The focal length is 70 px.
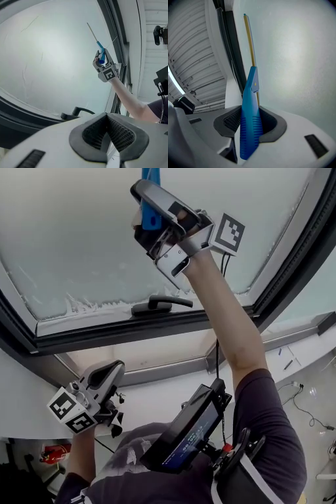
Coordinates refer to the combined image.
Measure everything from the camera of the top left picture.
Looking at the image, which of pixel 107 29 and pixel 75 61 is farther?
pixel 107 29

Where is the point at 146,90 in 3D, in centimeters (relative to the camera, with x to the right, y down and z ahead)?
(285.9, 34.0, 215.2)

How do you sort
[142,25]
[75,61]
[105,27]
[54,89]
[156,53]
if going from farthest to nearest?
[156,53] > [142,25] > [105,27] > [75,61] > [54,89]

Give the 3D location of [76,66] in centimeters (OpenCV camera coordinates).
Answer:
(-3.5, -8.0, 31.3)

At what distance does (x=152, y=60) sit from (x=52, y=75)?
7.257ft

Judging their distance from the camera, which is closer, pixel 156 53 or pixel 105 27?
pixel 105 27

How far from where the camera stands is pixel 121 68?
2.310 ft

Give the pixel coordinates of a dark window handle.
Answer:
(75, 113)

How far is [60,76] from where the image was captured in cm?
25.9

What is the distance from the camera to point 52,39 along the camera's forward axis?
0.216 metres

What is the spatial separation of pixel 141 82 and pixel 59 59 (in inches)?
104.38

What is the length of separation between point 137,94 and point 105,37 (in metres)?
3.328

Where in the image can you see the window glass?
[41, 58]

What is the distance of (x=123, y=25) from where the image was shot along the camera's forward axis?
768mm

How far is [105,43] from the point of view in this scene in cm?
49.5

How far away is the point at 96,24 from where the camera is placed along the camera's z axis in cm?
37.3

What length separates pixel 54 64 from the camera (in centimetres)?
23.8

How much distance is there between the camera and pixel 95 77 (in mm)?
429

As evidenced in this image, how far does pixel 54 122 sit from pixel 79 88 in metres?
0.188
